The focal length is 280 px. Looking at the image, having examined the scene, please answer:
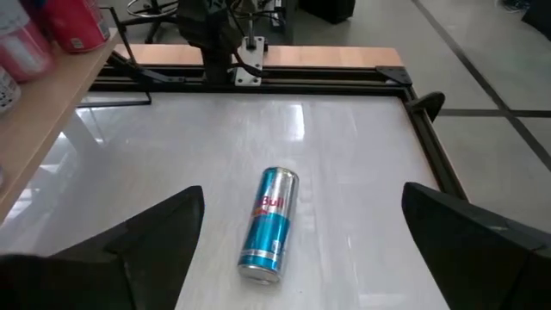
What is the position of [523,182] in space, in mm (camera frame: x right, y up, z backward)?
(1207, -134, -1343)

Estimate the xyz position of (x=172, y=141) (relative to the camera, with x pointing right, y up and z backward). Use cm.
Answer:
(-17.3, 2.2, -46.8)

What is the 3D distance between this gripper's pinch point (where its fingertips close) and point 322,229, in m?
0.273

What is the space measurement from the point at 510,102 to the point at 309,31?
152.1 centimetres

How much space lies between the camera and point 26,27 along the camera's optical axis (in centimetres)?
29.9

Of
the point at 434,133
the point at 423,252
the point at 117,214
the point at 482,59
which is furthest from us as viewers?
the point at 482,59

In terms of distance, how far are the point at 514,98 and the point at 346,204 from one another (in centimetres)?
206.2

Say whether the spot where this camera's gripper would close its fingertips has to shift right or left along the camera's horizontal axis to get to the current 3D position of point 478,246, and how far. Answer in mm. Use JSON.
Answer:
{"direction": "right", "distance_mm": 43}

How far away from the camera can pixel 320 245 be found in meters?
0.351

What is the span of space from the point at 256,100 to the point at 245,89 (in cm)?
3.0

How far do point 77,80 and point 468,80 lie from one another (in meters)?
2.289

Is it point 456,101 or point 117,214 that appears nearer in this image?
point 117,214

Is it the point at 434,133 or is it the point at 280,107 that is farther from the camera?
the point at 280,107

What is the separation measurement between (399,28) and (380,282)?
2639mm

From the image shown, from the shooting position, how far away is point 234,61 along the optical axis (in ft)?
1.843

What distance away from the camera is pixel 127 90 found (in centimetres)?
54.6

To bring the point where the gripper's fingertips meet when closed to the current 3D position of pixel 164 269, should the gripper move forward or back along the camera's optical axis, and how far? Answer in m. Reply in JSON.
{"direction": "back", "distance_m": 0.033}

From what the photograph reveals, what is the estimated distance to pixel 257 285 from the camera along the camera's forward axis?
0.320 m

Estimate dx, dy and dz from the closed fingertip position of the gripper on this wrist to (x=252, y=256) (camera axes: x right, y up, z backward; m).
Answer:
(-0.034, -0.089, -0.185)

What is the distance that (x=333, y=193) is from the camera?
15.83 inches

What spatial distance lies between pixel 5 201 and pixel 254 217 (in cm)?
22.4

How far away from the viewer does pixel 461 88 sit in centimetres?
186.3

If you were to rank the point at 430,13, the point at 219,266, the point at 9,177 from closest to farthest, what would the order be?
the point at 9,177 < the point at 219,266 < the point at 430,13

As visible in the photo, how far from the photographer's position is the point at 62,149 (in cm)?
45.6

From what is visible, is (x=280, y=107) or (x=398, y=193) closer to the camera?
(x=398, y=193)

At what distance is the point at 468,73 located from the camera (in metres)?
1.981

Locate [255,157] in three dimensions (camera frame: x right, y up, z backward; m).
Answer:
(-0.032, -0.004, -0.446)
